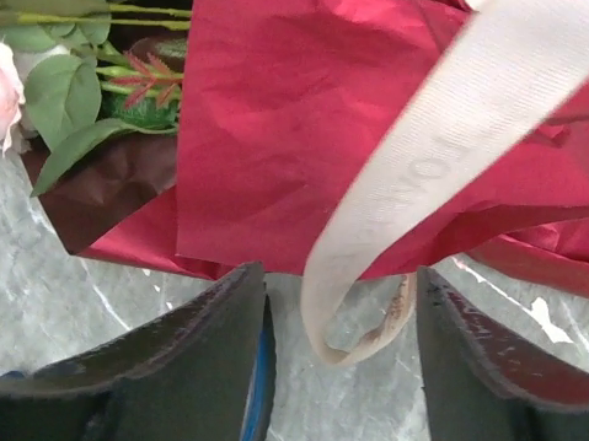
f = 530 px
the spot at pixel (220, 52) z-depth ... 21.9 centimeters
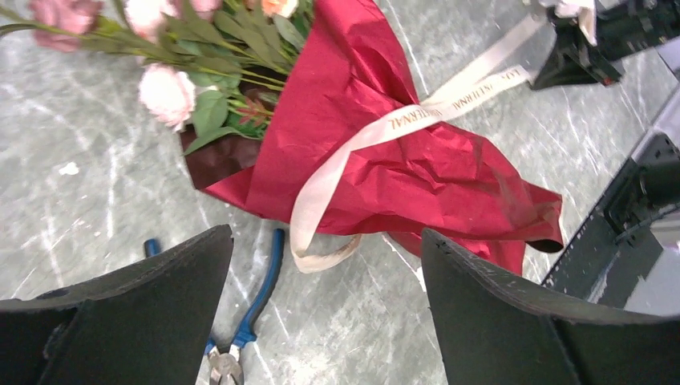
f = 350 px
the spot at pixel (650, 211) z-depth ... 49.7 centimeters
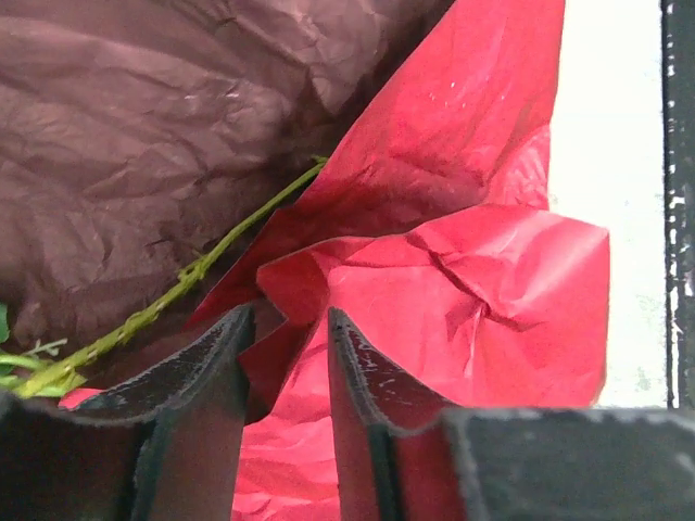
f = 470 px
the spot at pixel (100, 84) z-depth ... 21.8 centimeters
